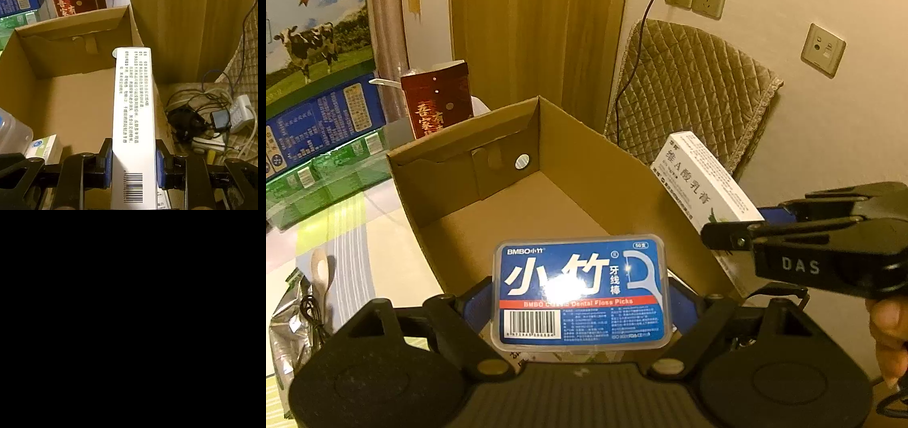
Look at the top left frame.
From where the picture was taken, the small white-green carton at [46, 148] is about 0.299 meters away.
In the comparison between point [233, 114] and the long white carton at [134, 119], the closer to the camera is the long white carton at [134, 119].
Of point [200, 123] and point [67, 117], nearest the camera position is point [67, 117].
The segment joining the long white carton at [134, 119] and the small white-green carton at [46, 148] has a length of 0.205 meters.
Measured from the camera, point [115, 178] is 0.119 meters away.
